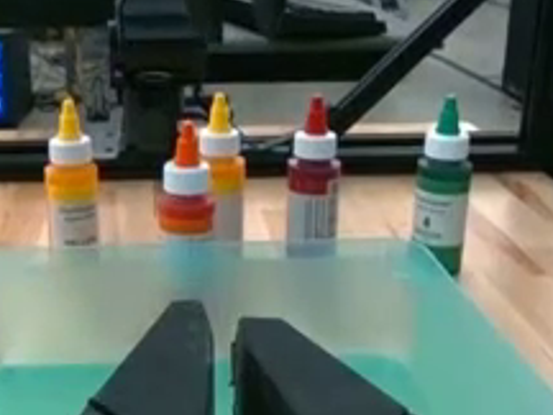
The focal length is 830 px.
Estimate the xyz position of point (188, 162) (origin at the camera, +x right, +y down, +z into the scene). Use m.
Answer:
(-0.056, -0.028, 0.512)

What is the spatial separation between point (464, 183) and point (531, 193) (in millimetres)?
190

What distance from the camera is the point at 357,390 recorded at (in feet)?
0.270

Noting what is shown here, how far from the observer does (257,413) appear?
0.088 meters

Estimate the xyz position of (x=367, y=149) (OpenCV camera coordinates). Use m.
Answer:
(0.087, -0.058, 0.853)

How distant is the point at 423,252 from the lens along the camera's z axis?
463 mm

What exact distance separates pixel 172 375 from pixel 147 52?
0.658 m

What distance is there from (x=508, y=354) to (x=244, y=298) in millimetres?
146

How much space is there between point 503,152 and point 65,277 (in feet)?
1.714

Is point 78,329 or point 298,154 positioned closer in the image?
point 78,329

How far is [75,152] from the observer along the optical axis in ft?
1.735

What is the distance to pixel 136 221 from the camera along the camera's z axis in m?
0.714

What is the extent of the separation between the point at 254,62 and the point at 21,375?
61.9 cm

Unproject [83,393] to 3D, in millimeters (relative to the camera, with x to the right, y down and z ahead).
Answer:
(-105, 100, 438)

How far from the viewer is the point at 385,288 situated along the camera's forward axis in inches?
18.92

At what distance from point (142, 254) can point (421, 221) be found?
229 millimetres

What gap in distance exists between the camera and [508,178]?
79.5 cm

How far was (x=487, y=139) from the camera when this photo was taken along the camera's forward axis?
867mm

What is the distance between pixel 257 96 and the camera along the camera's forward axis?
1038mm
